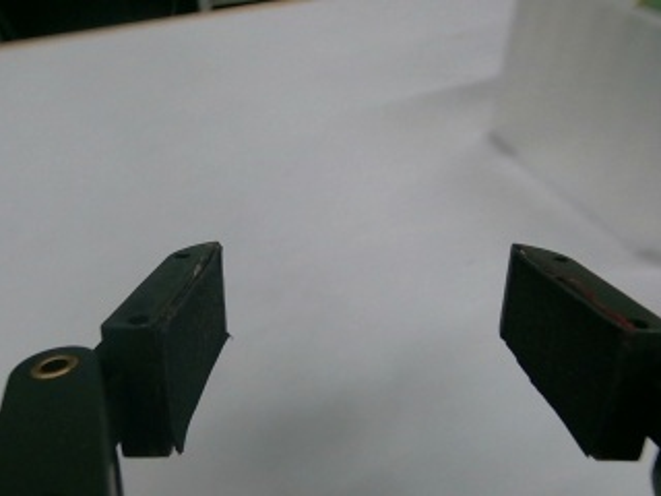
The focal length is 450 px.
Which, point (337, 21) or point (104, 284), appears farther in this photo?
point (337, 21)

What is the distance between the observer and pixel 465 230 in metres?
0.222

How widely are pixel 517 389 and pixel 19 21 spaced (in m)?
1.698

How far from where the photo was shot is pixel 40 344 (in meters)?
0.174

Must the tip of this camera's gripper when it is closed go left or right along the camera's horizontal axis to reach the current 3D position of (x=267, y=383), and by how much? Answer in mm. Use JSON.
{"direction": "left", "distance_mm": 31}

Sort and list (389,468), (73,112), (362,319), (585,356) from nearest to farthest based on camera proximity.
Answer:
1. (585,356)
2. (389,468)
3. (362,319)
4. (73,112)

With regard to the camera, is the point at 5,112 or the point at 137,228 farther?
the point at 5,112

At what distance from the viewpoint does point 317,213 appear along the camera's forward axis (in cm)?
22.8

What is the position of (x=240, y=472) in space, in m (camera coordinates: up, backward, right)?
(-0.073, -0.145, -0.029)

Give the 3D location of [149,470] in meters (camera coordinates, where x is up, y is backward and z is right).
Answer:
(-0.073, -0.145, -0.059)

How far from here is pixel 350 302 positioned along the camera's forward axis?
19.2 cm

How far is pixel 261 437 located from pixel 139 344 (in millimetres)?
101

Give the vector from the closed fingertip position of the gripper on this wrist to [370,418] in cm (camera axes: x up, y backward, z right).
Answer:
(-5.3, -4.4, 0.7)

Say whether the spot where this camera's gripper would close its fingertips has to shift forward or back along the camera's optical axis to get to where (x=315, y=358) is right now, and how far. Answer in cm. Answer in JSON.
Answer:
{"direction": "forward", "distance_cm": 6.0}

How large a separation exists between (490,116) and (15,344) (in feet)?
0.941

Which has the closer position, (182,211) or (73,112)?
(182,211)

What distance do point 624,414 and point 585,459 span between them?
0.323ft

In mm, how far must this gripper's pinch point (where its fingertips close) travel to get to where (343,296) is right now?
81

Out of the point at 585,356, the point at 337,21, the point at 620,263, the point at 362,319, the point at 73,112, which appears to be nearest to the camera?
the point at 585,356

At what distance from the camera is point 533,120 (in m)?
0.254

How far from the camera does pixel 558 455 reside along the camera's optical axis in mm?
150

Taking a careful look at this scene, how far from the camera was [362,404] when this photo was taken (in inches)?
6.36

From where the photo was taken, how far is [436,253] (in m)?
0.211

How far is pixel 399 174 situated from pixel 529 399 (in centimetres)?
13.4

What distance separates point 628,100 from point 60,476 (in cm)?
25.3

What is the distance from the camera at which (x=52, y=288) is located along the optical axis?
19.3 centimetres

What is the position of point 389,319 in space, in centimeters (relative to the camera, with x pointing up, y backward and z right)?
(-2.9, -18.6, 2.4)
